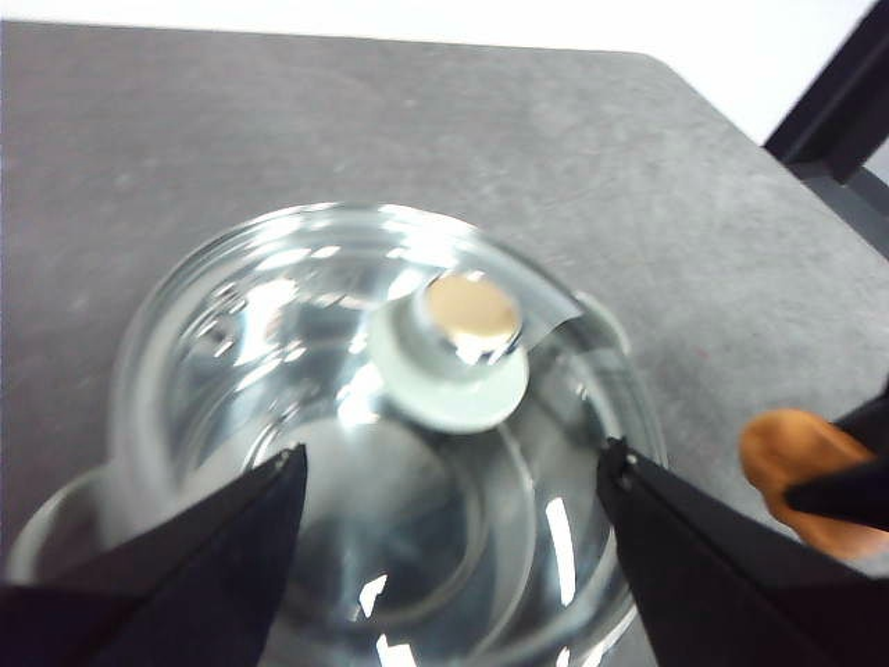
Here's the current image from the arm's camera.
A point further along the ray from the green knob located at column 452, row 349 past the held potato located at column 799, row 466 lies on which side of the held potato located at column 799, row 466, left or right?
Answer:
right
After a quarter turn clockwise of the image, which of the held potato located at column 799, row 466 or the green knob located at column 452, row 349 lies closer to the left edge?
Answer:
the held potato
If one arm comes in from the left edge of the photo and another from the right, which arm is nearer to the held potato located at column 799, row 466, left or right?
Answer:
right
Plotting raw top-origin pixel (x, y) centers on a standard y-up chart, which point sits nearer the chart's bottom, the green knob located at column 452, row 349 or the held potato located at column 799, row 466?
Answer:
the green knob
